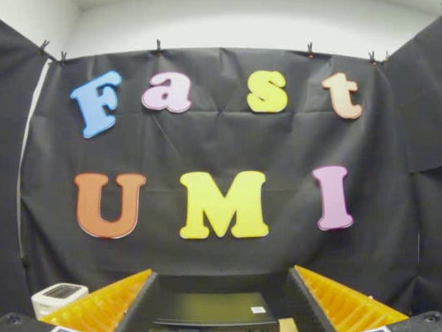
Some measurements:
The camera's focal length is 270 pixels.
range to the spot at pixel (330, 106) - 119 centimetres
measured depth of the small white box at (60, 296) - 57 centimetres
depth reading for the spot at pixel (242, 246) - 99 centimetres
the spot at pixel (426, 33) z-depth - 85 centimetres
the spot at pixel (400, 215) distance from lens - 99 centimetres
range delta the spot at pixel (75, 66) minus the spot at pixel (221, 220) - 19 centimetres
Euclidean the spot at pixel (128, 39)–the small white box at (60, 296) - 175 centimetres
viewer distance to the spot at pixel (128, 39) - 156 centimetres
